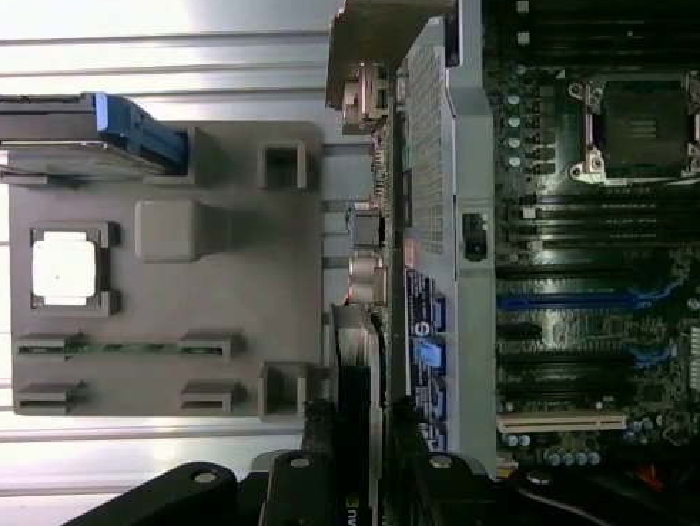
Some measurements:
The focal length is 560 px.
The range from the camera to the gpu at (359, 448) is 14 cm.
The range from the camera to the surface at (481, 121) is 23 cm.
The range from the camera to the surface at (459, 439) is 24 cm.
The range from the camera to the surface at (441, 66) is 25 cm.
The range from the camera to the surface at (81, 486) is 40 cm.
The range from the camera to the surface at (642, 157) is 38 cm.
